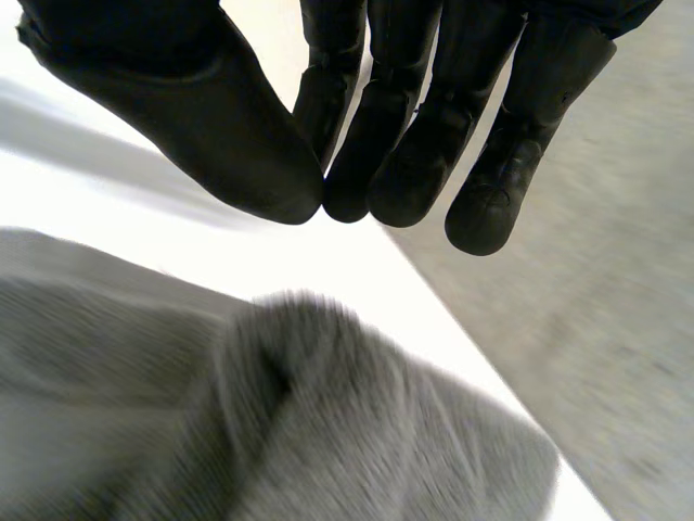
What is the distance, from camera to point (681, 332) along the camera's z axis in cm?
50.8

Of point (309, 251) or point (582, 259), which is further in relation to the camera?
point (582, 259)

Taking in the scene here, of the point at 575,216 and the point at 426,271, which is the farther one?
the point at 426,271

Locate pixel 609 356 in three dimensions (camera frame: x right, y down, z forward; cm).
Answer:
(34.6, 12.9, 55.0)

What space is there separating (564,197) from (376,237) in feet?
0.940

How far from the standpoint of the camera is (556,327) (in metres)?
0.593

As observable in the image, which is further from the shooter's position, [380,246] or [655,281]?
[380,246]

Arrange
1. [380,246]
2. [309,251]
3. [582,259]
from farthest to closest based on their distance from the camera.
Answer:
[380,246] > [582,259] > [309,251]

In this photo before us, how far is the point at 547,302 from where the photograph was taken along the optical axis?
605 mm

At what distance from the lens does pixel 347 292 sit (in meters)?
0.482

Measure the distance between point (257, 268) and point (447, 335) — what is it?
12.61 inches

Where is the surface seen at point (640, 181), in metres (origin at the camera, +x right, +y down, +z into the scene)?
(0.388, -0.098, 0.552)

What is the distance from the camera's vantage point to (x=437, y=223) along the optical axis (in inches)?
28.50

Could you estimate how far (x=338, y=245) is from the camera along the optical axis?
56.7 cm

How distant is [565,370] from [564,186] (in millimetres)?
258

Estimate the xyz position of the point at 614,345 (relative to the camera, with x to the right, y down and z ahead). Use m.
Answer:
(0.351, 0.115, 0.548)

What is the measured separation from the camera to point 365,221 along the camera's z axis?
731 millimetres

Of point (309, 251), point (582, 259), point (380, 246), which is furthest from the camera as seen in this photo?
point (380, 246)

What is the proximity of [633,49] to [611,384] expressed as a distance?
1.478ft

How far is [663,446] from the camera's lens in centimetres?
50.6

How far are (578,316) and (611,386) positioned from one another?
0.314 ft

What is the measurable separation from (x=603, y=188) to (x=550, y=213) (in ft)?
0.241

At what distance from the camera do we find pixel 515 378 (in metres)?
0.617
